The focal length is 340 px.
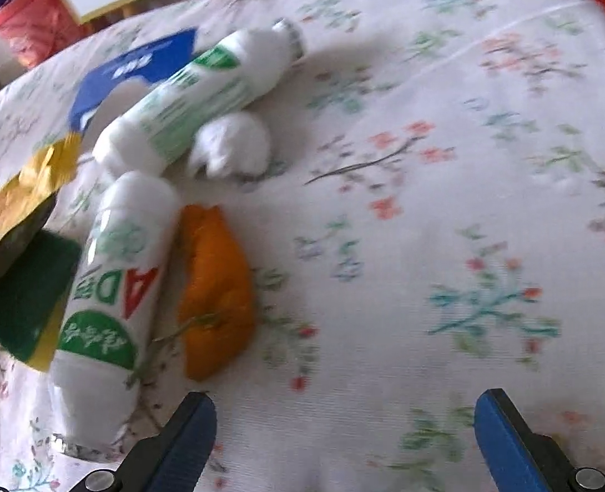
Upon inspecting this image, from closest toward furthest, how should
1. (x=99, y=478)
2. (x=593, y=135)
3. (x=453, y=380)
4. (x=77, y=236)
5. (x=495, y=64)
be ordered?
1. (x=99, y=478)
2. (x=453, y=380)
3. (x=593, y=135)
4. (x=495, y=64)
5. (x=77, y=236)

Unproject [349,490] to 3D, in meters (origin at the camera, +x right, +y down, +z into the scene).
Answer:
(0.012, 0.072, 0.099)

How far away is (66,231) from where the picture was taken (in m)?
0.188

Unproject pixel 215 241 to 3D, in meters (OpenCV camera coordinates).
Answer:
(-0.031, -0.002, 0.137)

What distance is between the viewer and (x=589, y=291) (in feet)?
0.345

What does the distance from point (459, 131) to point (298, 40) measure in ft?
0.289

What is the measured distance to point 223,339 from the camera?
121mm

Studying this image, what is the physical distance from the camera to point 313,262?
0.452ft

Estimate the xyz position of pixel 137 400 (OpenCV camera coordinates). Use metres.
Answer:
(-0.063, 0.056, 0.130)

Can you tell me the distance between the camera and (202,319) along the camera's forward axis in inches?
4.81

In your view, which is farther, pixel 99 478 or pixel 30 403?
pixel 30 403

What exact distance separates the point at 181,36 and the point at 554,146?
0.699 feet

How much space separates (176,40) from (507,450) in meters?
0.256

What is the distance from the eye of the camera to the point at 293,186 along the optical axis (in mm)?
156

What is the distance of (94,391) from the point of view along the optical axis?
0.108 metres

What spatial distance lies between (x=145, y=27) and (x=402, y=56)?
230mm

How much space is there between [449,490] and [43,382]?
0.177m

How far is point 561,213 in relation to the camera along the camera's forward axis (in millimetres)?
120

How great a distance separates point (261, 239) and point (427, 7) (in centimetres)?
17.5

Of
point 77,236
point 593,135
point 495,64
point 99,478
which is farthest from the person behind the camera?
point 77,236

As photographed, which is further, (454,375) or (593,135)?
(593,135)

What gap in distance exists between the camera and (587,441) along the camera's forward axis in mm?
84

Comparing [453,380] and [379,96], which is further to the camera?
[379,96]
